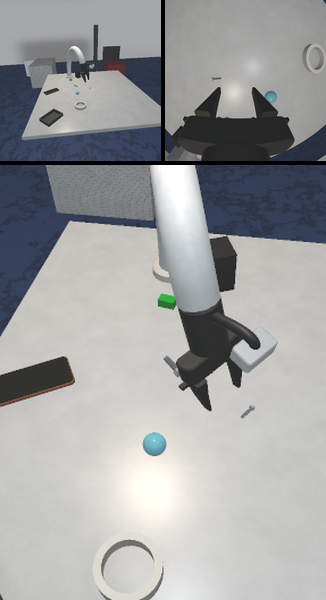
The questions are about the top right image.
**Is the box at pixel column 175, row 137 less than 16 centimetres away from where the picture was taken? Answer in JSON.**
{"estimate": false}

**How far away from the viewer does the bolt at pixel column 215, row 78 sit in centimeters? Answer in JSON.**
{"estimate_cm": 27.8}

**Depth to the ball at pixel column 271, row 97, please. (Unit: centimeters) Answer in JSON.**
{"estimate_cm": 25.7}

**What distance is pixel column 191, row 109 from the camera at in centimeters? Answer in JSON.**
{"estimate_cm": 31.9}

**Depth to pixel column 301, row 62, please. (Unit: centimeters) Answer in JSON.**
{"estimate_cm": 26.7}

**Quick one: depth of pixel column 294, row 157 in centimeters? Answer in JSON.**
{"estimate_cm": 161.8}

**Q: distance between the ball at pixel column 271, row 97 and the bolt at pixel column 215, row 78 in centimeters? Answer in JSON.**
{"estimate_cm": 17.7}

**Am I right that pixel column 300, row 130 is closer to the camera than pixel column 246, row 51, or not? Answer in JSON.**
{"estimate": false}

